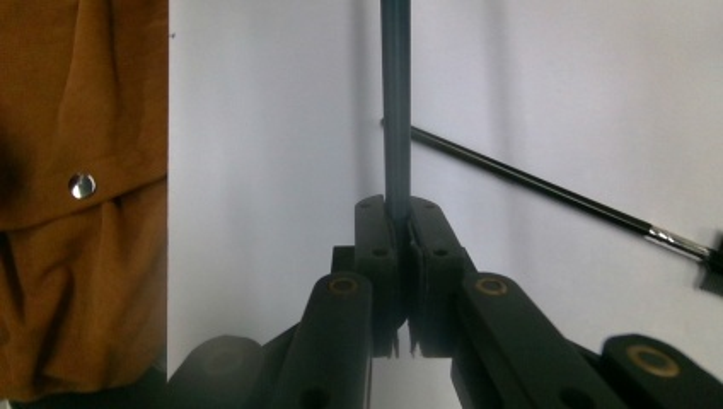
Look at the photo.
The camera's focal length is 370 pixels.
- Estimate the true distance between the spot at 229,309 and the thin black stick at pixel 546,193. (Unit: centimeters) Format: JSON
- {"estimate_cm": 14.6}
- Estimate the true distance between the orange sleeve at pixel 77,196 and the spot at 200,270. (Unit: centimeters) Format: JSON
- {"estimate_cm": 10.9}
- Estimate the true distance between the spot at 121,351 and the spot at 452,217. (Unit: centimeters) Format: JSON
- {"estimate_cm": 22.2}
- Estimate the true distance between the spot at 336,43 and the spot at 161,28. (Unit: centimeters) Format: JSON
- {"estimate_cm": 15.8}
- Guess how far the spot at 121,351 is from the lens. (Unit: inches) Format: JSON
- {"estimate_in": 9.1}
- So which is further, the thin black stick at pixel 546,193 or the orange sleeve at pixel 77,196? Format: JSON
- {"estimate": "orange sleeve"}
